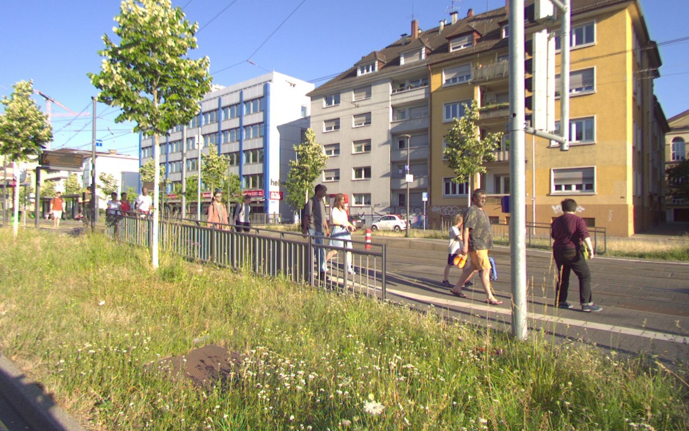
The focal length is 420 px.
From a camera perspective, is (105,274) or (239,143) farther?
(239,143)

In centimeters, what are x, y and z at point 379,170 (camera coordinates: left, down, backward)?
(-345, -443, -4331)

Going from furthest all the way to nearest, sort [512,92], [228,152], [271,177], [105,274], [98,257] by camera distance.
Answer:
[228,152] → [271,177] → [98,257] → [105,274] → [512,92]

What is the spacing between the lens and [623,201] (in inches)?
1131

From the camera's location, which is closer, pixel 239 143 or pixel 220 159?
pixel 220 159

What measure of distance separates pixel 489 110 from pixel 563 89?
98.0ft

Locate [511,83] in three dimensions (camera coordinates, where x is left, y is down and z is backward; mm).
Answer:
(-1869, -1446, -4877)

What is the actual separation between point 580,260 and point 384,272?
3.96 m

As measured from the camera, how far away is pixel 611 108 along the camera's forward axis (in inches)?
1145

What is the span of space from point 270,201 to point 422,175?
21348 millimetres

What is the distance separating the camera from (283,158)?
5628 cm

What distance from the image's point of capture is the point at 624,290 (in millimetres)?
8002

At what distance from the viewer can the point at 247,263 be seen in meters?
7.48

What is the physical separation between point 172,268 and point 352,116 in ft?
130

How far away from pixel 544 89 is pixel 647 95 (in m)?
38.6

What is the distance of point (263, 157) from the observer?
54.1 m

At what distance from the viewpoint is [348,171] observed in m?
45.8

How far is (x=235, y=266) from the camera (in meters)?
8.26

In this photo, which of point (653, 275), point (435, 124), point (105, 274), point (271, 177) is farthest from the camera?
point (271, 177)

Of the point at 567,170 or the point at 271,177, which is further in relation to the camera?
the point at 271,177

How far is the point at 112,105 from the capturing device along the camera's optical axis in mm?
6837

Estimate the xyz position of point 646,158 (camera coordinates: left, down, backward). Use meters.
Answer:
(-24.03, -4.46, -35.53)

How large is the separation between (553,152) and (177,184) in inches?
2214
